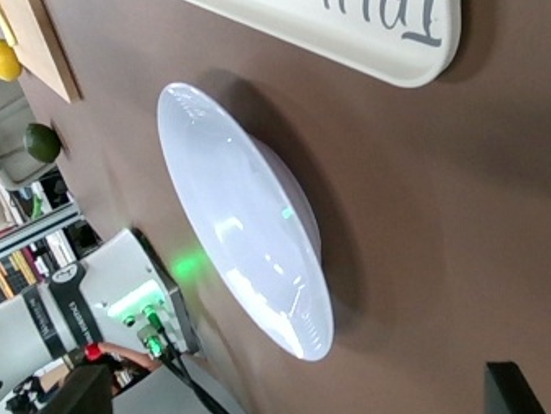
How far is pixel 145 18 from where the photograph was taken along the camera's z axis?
529mm

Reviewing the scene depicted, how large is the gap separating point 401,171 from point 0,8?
960 mm

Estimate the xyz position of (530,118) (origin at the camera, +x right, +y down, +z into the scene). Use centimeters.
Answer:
(9.3, -3.2, 22.2)

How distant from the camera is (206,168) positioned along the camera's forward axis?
0.508 metres

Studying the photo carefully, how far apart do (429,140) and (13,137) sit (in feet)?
6.515

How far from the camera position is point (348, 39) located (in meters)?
0.288

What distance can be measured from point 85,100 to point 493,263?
29.07 inches

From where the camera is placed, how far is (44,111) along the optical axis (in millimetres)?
1328

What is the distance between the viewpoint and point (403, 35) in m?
0.255

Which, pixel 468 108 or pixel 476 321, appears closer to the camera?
pixel 468 108

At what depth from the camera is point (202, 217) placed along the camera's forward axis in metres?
0.547

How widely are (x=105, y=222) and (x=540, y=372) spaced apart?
1101 mm

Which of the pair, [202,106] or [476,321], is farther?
[202,106]

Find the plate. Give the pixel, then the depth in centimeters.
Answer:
(246, 222), 51.2 centimeters

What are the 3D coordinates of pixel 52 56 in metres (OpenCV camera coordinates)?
(-0.303, -0.208, 0.880)

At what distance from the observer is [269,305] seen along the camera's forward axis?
0.508 metres

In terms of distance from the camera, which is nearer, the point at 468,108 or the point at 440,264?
the point at 468,108

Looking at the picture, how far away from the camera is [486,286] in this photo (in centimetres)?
29.5
